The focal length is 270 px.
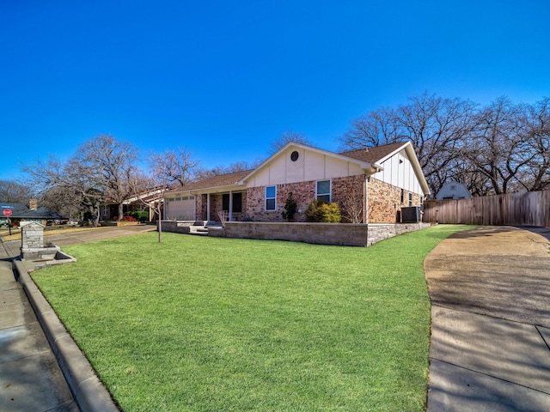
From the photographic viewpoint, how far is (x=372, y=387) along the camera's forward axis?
2143 mm

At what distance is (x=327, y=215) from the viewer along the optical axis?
12562mm

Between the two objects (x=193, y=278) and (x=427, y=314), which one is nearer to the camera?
(x=427, y=314)

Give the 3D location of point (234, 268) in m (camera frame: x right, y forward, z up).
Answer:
(-0.94, 6.31, -1.44)

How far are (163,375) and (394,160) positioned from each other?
16.4 metres

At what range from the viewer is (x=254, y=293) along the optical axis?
446 cm

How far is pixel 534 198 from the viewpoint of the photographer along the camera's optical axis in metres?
14.2

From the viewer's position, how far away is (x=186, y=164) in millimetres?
36031

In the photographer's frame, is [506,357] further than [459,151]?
No

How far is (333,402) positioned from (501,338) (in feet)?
7.65

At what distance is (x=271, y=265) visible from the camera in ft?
21.4

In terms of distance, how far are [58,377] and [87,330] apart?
2.16ft

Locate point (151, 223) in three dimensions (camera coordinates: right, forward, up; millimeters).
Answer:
(-11346, 25188, -1621)

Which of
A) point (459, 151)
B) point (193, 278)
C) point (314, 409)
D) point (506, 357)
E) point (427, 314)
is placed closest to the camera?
point (314, 409)

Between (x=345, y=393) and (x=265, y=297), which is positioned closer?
(x=345, y=393)

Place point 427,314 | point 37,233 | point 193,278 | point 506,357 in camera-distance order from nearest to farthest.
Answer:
point 506,357 < point 427,314 < point 193,278 < point 37,233

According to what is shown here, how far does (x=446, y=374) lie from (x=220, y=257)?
599cm

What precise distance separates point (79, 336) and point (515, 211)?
67.8ft

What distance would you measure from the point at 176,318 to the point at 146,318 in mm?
403

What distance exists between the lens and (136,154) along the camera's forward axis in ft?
90.3

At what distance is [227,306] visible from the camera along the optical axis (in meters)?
3.90

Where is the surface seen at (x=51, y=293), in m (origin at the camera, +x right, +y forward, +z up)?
(-4.02, 4.91, -1.58)

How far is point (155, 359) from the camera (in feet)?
8.46
